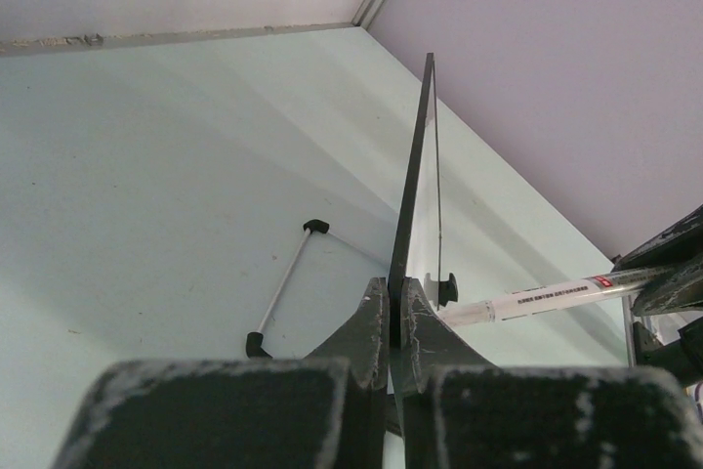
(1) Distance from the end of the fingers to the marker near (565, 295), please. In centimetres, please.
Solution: about 7.0 cm
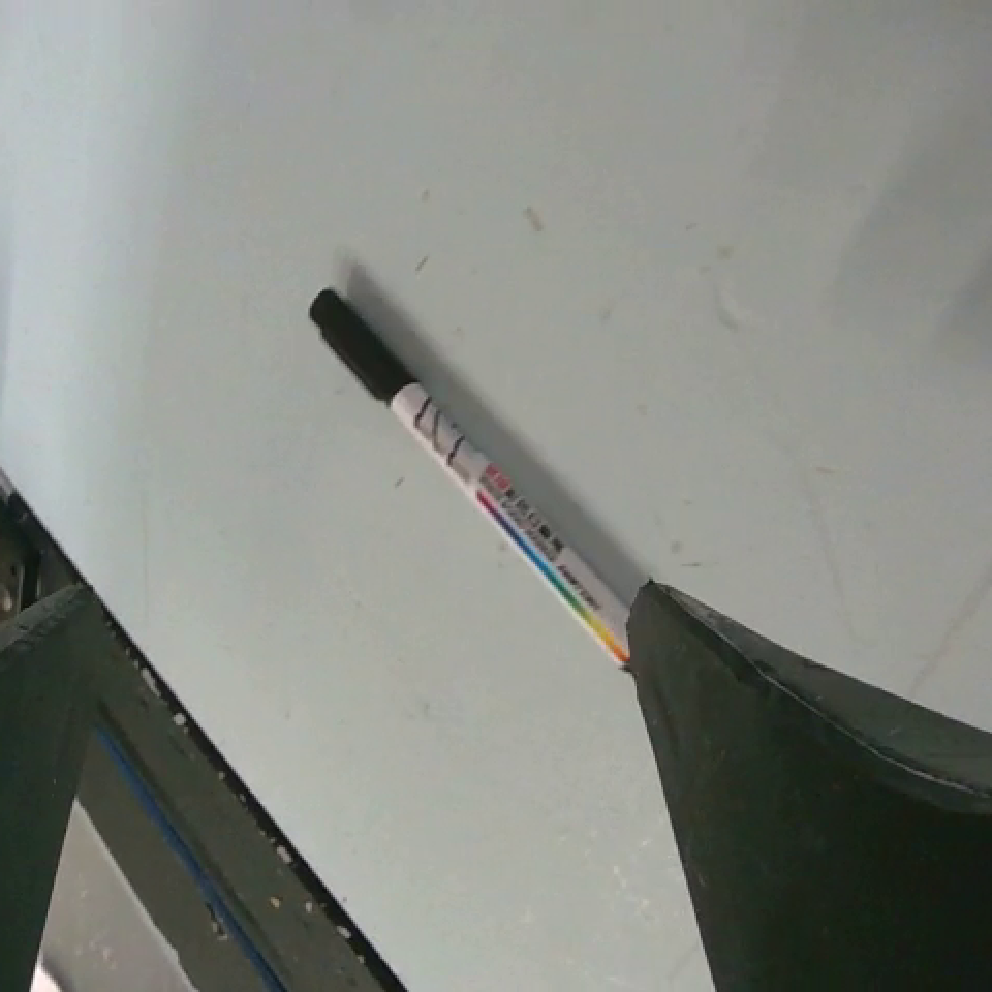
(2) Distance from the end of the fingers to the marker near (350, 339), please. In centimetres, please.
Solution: about 12.4 cm
